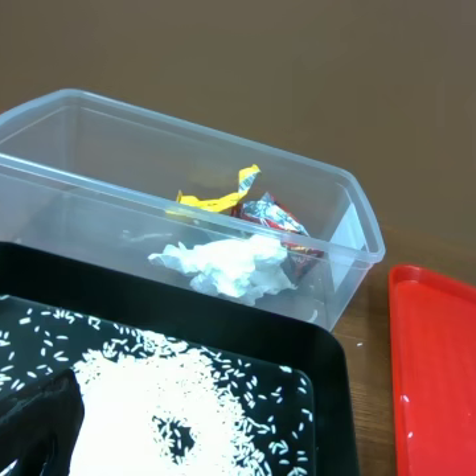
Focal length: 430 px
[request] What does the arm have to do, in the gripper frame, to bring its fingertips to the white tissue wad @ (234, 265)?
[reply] Using the gripper's own axes, the move from the fingertips to the white tissue wad @ (234, 265) is 4.5 centimeters to the left, 9.3 centimeters down and 22.1 centimeters forward.
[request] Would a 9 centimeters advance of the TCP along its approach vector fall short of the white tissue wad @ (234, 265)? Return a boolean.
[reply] True
